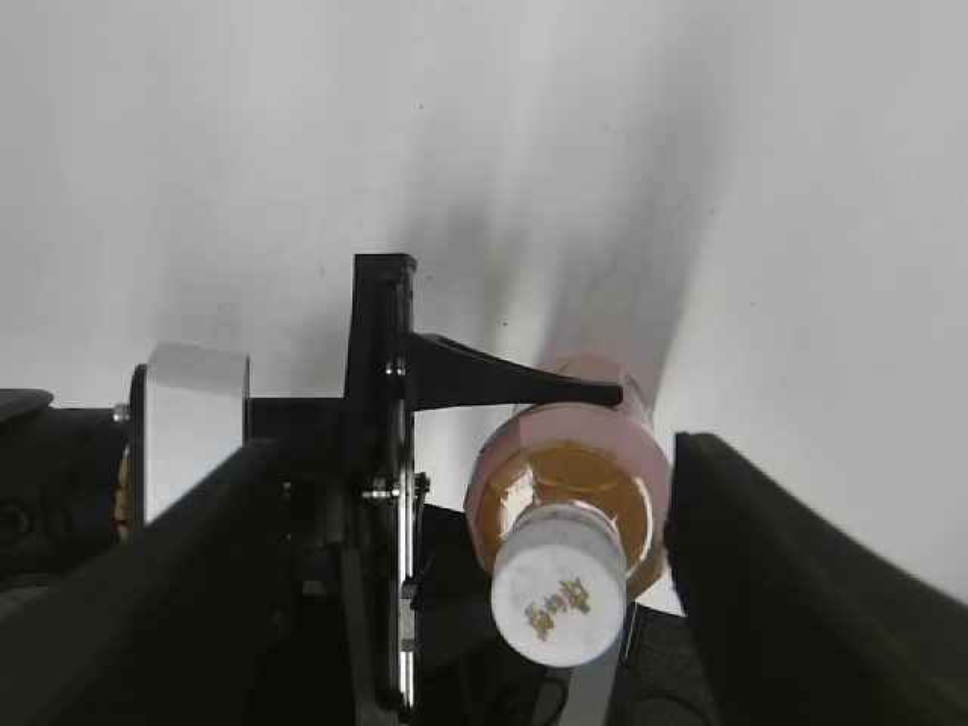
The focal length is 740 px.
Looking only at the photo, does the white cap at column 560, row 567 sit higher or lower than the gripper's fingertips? lower
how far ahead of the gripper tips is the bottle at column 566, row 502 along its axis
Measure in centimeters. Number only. 5.1
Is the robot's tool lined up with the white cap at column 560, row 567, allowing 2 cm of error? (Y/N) N
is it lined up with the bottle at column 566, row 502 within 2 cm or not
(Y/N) N
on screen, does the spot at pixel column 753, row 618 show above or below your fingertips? below
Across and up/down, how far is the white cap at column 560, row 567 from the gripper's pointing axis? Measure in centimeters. right: 1.8 / down: 4.0
